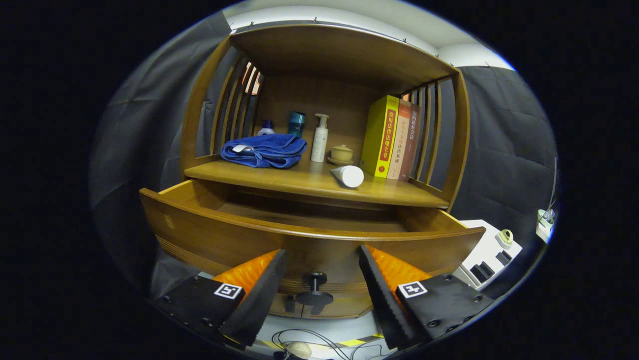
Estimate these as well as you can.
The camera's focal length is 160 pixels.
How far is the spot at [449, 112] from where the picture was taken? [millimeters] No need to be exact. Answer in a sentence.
The spot at [449, 112] lies at roughly 810 mm from the camera.
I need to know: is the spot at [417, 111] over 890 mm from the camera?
nope
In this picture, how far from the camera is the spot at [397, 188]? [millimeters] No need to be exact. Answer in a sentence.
The estimated depth of the spot at [397, 188] from the camera is 335 mm.
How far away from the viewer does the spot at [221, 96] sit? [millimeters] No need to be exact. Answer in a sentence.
The depth of the spot at [221, 96] is 292 mm.
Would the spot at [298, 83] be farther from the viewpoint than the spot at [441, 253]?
yep
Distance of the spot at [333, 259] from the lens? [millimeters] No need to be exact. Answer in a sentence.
Looking through the camera, the spot at [333, 259] is about 151 mm away.
